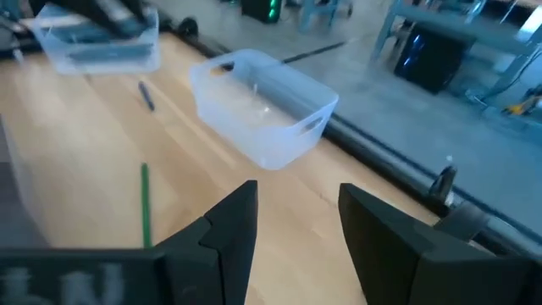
Aligning the claw with the green stick @ (146, 200) in the tool frame takes 155 mm left and 110 mm down.
By my estimate, the green stick @ (146, 200) is 318 mm from the camera.
